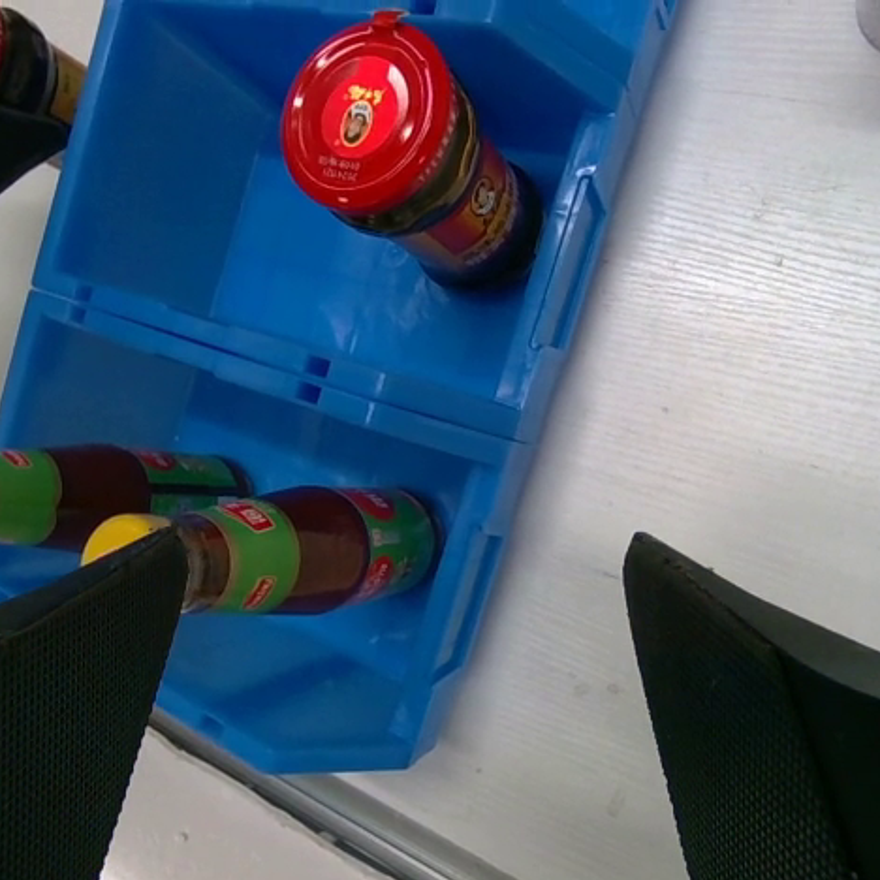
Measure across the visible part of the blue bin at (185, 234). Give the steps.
Actual span ≈ 25.0 cm
Edge pixels: (91, 72), (607, 225)
Span in pixels = √((607 - 91)² + (225 - 72)²) = 538 px
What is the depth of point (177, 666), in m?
0.329
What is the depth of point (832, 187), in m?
0.315
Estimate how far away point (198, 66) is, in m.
0.378
